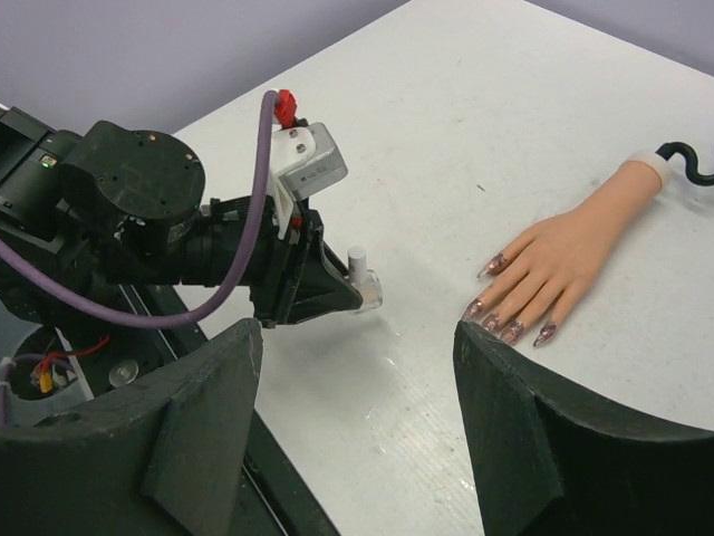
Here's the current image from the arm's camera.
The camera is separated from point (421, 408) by 42.9 centimetres.
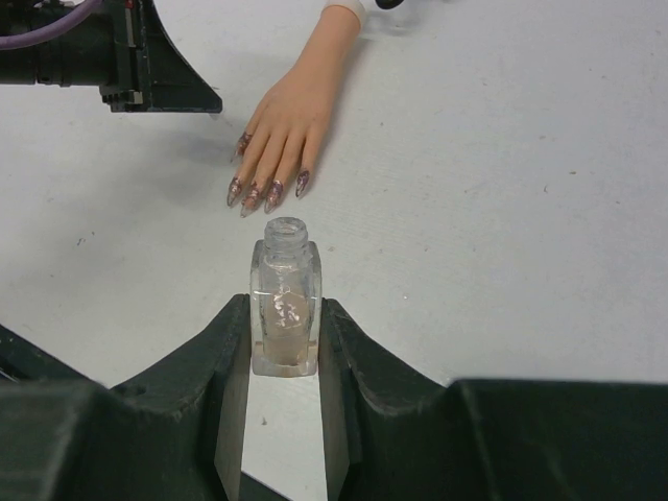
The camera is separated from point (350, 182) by 43.9 centimetres.
